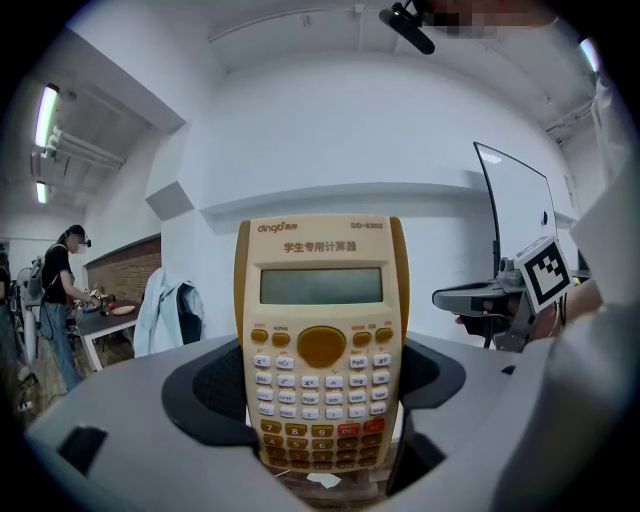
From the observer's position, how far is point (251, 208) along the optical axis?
35.64 inches

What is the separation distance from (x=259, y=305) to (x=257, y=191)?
81.1cm

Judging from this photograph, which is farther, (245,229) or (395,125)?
(395,125)

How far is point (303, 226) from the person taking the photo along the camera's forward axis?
0.093 metres

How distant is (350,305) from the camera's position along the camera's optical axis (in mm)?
83

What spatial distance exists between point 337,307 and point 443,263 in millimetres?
1079

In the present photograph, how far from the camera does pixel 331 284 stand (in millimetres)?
85

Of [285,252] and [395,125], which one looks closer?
[285,252]

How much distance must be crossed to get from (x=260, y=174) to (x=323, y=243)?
84.9cm

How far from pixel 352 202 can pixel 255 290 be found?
0.884 metres

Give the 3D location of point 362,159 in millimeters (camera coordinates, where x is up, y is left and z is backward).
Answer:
(503, -223, -700)

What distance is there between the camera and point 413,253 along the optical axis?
2.740 feet

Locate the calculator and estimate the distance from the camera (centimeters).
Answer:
(321, 345), 7.5 centimeters

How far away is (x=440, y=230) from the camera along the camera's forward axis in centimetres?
82.3

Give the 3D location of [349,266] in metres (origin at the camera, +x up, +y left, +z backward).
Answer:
(-0.007, -0.017, -0.086)

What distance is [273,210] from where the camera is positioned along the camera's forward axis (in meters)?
0.898

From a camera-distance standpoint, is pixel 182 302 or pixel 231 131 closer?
pixel 182 302

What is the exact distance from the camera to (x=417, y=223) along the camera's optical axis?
2.746ft
